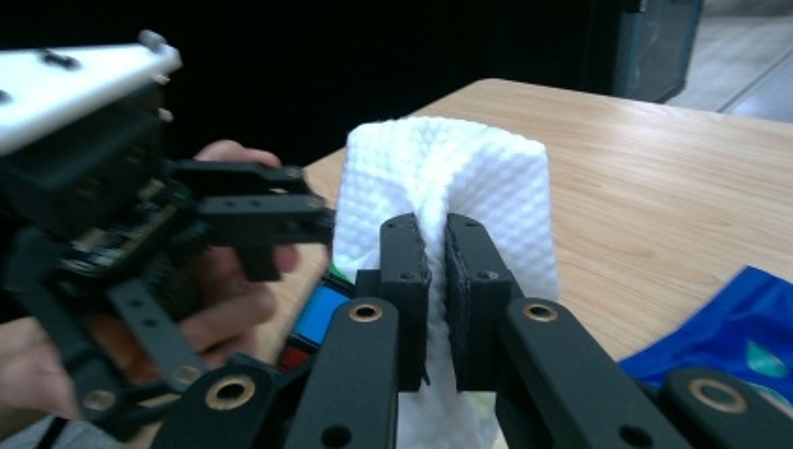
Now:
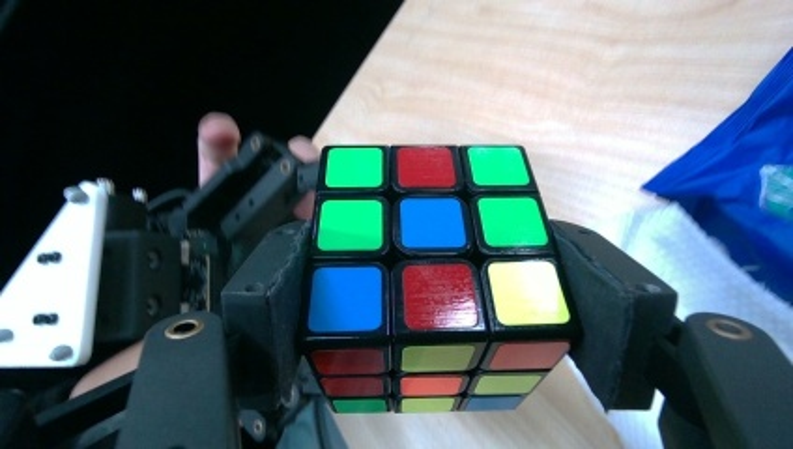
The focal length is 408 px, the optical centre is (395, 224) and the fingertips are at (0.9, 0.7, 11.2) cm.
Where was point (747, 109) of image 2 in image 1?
[681, 336]
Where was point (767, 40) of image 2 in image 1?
[674, 291]
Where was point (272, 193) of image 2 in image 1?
[286, 211]
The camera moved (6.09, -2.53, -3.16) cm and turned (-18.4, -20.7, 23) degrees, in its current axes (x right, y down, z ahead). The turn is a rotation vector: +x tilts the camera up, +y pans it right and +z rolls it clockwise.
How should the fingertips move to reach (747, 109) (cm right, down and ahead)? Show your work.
In image 1: (681, 336)
Lens distortion: small
With the camera's turn undone = (681, 336) rotated by (18.4, 20.7, -23) degrees = (1002, 8)
Disparity in x = 1002 - 747 = 255 px
Pixels from centre = 1002 - 395 = 607 px
Depth = (focal length * move right - pixels from centre * move ahead) / disparity = (408 * 6.09 - 607 * (-3.16)) / 255 = (2484.72 - (-1918.12)) / 255 = 4402.84 / 255 = 17.3 cm
Right of the camera: about 15.1 cm
Down from the camera: about -4.9 cm
From the fingertips = (right, down, depth) - fingertips = (15.1, -4.9, 17.3) - (0.9, 0.7, 11.2) = (14.2, -5.6, 6.1) cm
Is that point where the fingertips would close? no
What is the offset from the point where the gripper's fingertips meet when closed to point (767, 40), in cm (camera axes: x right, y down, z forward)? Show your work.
In image 1: (674, 291)
Lens distortion: small
With the camera's turn undone = (674, 291) rotated by (18.4, 20.7, -23) degrees = (980, -55)
Disparity in x = 980 - 767 = 213 px
Pixels from centre = 980 - 395 = 585 px
Depth = (focal length * move right - pixels from centre * move ahead) / disparity = (408 * 6.09 - 585 * (-3.16)) / 213 = (2484.72 - (-1848.6)) / 213 = 4333.32 / 213 = 20.3 cm
Right of the camera: about 18.7 cm
Down from the camera: about -9.2 cm
From the fingertips = (right, down, depth) - fingertips = (18.7, -9.2, 20.3) - (0.9, 0.7, 11.2) = (17.8, -9.9, 9.1) cm
Is that point where the fingertips would close? no
